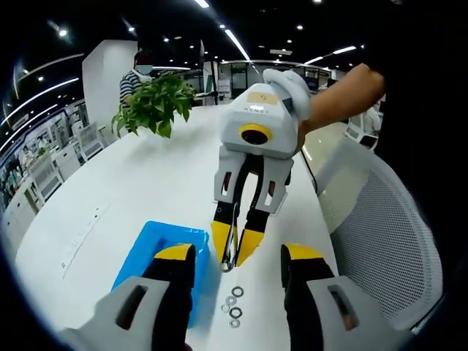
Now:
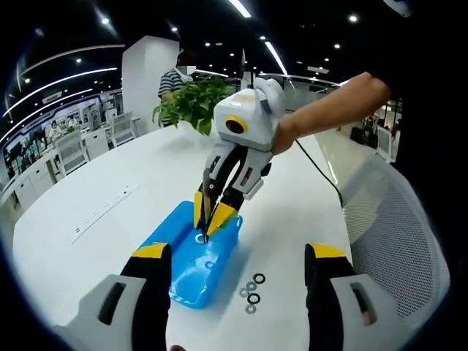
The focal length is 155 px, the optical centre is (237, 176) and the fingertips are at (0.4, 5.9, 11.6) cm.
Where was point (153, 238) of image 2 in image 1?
[130, 260]
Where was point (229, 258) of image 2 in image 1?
[205, 276]
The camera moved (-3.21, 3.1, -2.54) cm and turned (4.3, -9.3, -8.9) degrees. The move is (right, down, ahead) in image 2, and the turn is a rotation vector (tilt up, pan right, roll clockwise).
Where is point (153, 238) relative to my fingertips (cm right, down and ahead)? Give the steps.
Match in image 1: (130, 260)
Lens distortion: too large to triangulate
Estimated depth: about 20.4 cm
Right of the camera: about -13.3 cm
Down from the camera: about 9.8 cm
From the fingertips = (right, down, depth) - fingertips = (-13.3, 9.8, 20.4) - (0.4, 5.9, 11.6) = (-13.7, 3.9, 8.8) cm
Between the fingers? no
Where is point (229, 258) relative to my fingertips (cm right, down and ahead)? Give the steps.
Match in image 1: (205, 276)
Lens distortion: too large to triangulate
Estimated depth: about 23.3 cm
Right of the camera: about -1.2 cm
Down from the camera: about 13.7 cm
From the fingertips = (right, down, depth) - fingertips = (-1.2, 13.7, 23.3) - (0.4, 5.9, 11.6) = (-1.6, 7.8, 11.7) cm
Between the fingers? no
